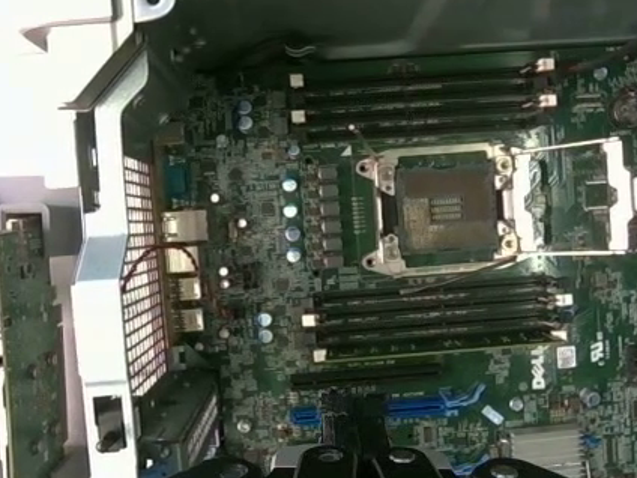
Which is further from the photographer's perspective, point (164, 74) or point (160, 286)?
point (160, 286)

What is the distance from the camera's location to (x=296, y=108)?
33.4cm

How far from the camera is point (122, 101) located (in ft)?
0.703

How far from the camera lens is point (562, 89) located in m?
0.349

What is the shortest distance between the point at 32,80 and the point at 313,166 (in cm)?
18.4

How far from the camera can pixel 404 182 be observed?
348 millimetres

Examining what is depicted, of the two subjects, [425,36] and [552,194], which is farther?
[552,194]

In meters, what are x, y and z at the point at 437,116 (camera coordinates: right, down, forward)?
(0.070, -0.072, 0.347)

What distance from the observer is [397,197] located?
34.8 centimetres

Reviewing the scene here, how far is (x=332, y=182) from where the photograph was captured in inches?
13.68

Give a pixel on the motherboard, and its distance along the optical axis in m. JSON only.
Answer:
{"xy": [442, 262], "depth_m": 0.350}

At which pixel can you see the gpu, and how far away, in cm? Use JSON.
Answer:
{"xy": [29, 367], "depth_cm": 30.8}

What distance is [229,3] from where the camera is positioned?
227 millimetres

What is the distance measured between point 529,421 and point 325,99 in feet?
0.747

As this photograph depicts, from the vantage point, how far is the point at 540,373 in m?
0.354

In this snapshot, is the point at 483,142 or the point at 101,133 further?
the point at 483,142

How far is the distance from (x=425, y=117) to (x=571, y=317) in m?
0.145

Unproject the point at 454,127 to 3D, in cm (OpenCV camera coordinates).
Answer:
(8.0, -6.6, 34.8)

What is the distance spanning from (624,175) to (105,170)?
0.250 m
